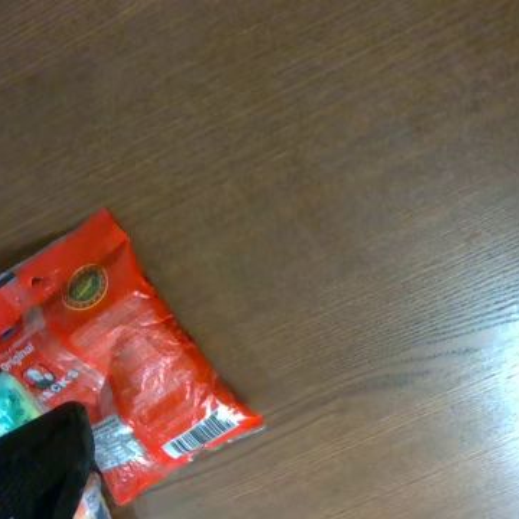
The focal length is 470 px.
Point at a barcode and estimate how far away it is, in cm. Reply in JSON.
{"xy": [219, 424], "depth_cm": 28.5}
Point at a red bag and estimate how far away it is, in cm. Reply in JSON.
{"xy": [68, 322], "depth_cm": 26.6}
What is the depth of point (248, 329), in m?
0.303
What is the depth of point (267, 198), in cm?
28.7
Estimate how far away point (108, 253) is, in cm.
27.7
